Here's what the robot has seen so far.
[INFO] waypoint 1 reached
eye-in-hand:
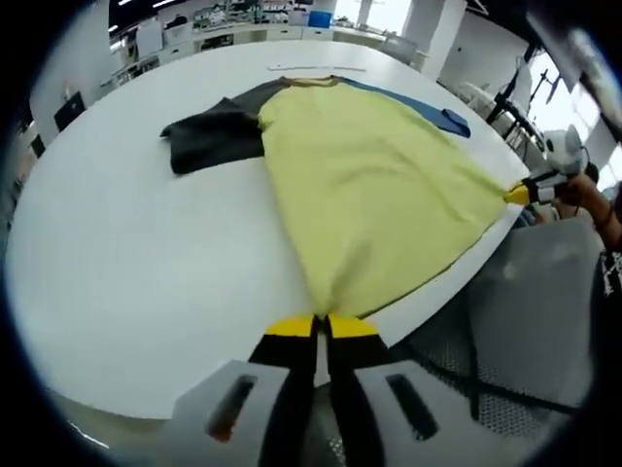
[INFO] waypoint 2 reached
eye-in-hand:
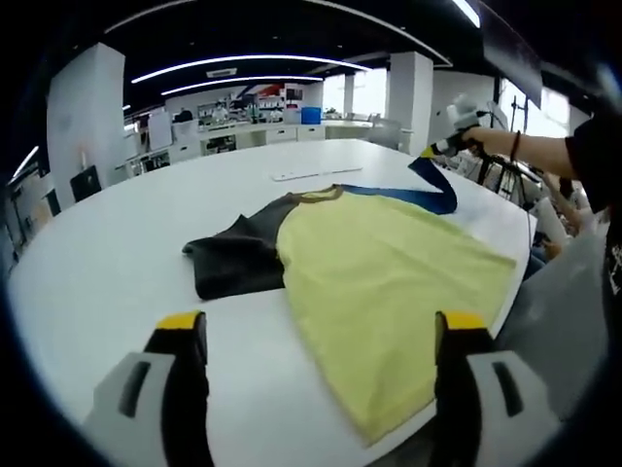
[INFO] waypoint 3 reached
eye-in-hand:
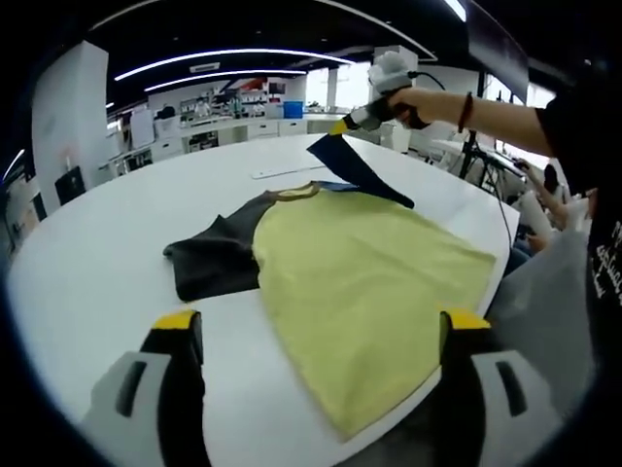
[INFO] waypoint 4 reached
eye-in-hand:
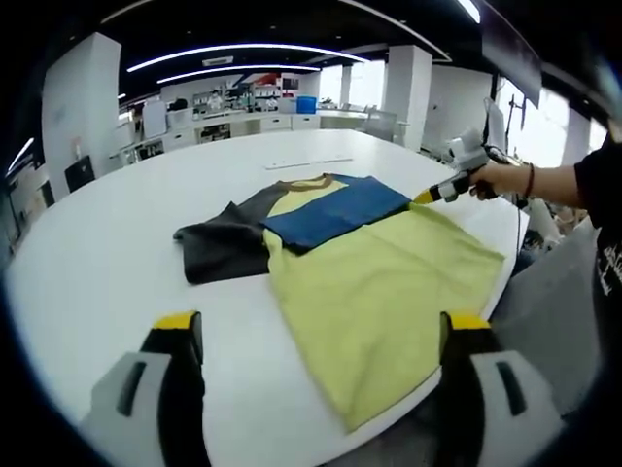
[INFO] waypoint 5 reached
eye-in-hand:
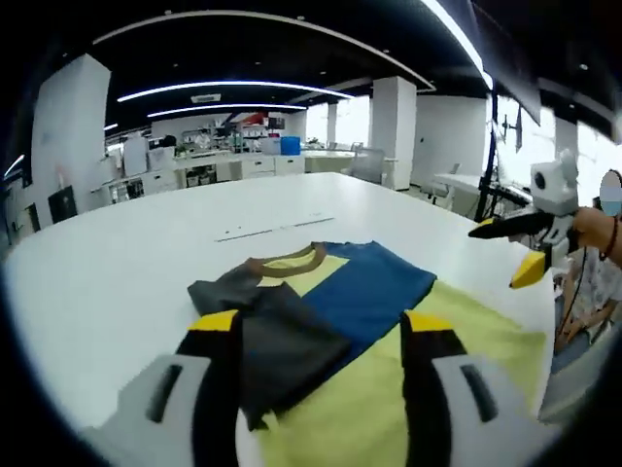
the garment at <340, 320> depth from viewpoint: 0.23 meters
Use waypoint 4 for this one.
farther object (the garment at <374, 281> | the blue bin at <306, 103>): the blue bin
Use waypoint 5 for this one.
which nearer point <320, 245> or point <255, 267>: point <255, 267>
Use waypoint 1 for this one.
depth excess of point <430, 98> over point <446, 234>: 0.26 meters
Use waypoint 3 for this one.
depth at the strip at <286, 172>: 0.59 meters
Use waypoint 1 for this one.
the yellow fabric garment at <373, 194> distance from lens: 0.20 meters
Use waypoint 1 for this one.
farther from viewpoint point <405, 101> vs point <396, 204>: point <405, 101>
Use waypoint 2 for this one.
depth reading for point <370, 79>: 4.34 meters
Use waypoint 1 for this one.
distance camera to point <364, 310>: 0.14 meters
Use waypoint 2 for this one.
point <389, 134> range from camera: 2.63 meters
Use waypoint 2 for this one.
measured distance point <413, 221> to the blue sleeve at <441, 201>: 0.16 meters
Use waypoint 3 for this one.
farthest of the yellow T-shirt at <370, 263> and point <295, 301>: the yellow T-shirt at <370, 263>
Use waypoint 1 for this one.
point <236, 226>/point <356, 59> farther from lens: point <356, 59>
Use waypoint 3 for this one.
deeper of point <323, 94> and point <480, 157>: point <323, 94>
